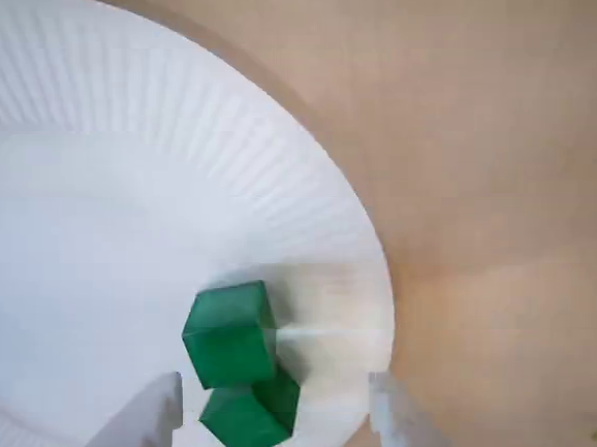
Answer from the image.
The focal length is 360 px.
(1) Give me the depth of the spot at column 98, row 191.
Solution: 10.3 centimeters
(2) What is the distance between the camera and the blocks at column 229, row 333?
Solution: 9.3 centimeters
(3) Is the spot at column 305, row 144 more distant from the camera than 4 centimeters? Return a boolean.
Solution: true
